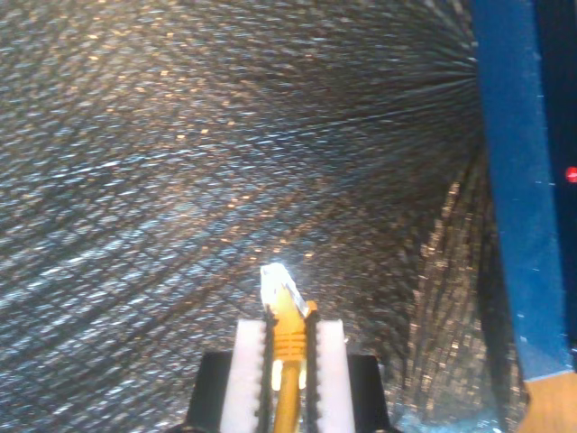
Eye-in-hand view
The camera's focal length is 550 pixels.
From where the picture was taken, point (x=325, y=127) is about 321 millimetres away.
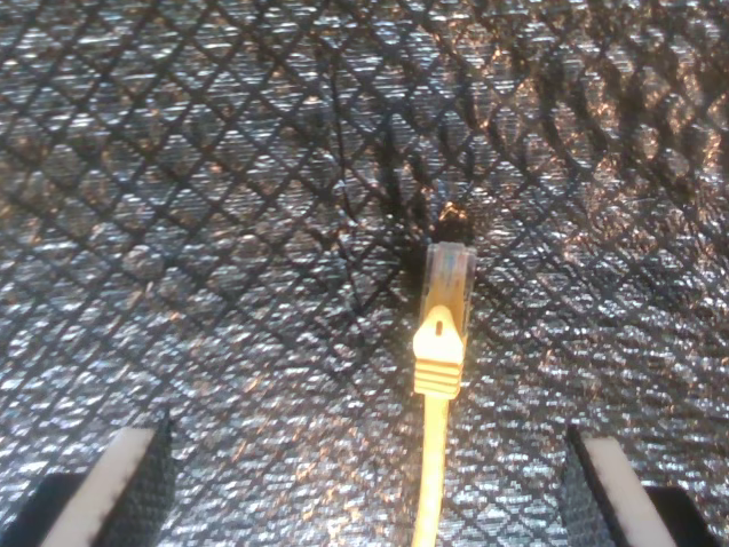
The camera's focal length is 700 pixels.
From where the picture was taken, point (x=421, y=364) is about 169 millimetres away.
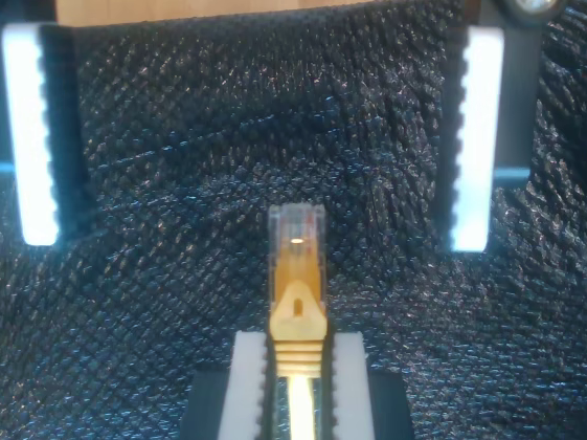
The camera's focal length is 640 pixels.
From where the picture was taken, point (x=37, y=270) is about 443 millimetres away.
